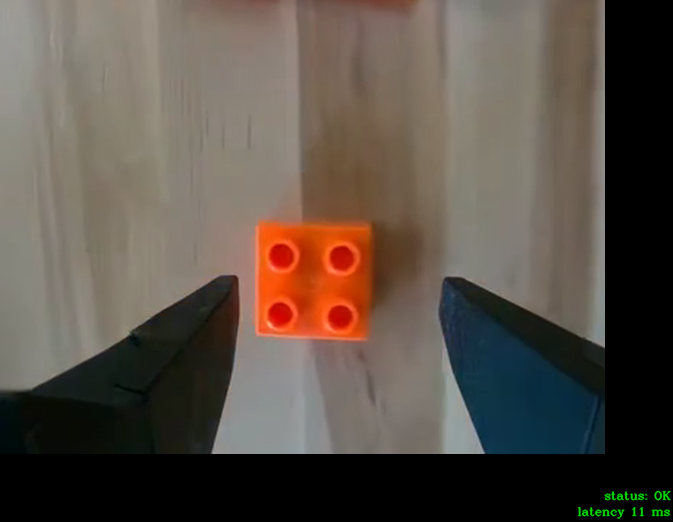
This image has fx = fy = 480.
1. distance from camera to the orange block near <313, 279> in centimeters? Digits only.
12.9
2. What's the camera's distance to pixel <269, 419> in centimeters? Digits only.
15.5
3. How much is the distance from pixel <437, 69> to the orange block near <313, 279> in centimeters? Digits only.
7.1
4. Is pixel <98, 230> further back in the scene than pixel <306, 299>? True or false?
true
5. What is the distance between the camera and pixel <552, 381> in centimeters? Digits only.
6.8
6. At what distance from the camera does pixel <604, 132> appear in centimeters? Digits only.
13.6
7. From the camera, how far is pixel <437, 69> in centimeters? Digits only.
13.9
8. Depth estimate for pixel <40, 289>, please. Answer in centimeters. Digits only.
15.8
